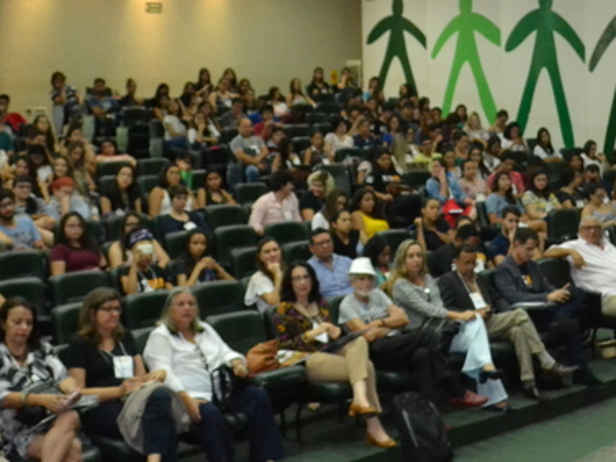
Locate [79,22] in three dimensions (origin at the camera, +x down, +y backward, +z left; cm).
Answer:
(-295, -1718, 319)

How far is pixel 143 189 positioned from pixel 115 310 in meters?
4.56

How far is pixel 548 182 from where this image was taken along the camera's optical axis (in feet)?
36.3

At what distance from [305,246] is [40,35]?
10318 mm

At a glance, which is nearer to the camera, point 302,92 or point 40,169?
point 40,169

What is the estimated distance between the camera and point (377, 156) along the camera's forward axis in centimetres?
1188

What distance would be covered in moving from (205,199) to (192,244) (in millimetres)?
2378

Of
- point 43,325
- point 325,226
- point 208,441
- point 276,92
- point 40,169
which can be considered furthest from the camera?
point 276,92

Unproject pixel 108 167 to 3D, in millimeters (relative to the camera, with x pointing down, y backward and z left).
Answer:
(-556, -10636, 1709)

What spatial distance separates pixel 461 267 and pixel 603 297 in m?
1.54

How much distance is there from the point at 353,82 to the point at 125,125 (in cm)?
540

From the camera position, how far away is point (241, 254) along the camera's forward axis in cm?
751

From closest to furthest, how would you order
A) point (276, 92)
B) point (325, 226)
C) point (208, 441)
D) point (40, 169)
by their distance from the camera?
1. point (208, 441)
2. point (325, 226)
3. point (40, 169)
4. point (276, 92)

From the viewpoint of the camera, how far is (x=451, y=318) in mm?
6743

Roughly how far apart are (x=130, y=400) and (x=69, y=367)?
381mm

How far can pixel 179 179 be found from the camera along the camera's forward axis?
30.5 feet

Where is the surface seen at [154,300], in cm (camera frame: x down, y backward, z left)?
(36, -644, 79)

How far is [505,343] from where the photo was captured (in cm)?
705

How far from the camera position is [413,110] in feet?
51.4

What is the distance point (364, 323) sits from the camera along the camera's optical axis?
6.50 m

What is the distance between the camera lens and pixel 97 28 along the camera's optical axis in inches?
682

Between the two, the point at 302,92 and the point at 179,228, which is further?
the point at 302,92

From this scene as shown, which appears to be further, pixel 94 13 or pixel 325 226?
pixel 94 13
